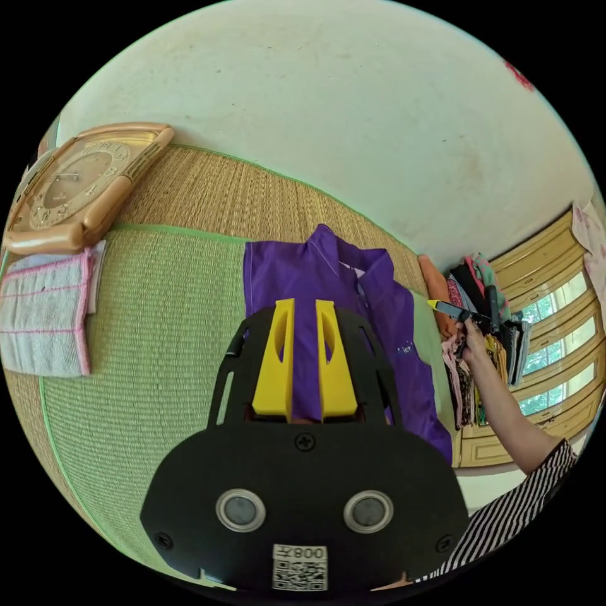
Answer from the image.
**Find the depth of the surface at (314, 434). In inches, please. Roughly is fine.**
2

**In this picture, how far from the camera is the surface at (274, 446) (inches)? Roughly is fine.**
2

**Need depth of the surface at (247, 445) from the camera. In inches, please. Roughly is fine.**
2

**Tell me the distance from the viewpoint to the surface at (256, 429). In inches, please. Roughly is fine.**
2

